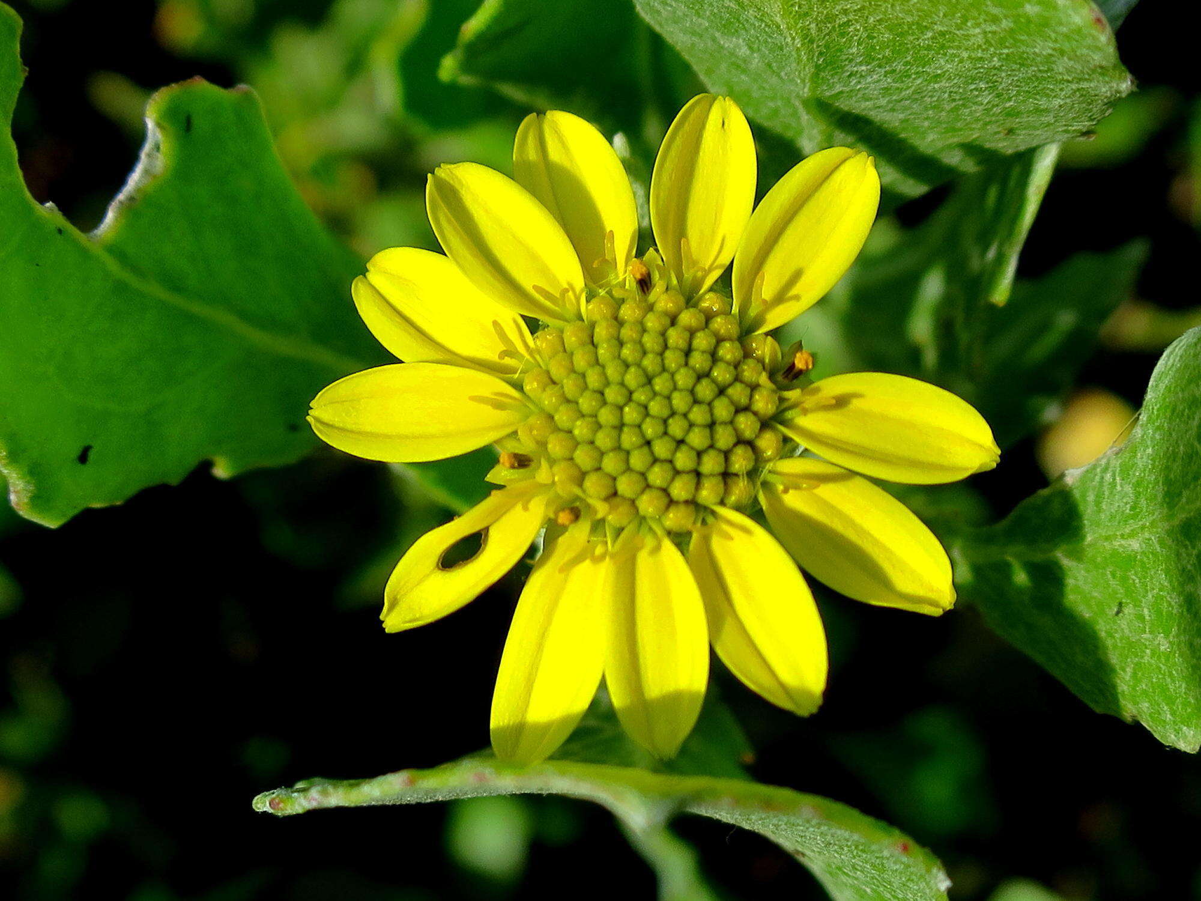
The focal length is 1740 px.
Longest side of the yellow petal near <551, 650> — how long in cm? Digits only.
1.1
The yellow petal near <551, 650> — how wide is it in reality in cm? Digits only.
0.4
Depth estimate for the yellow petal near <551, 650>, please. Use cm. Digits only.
7.4
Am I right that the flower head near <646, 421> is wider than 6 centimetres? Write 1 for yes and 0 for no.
0
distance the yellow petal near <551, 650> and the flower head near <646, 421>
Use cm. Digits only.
1.2
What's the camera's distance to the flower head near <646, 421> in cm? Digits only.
7.9
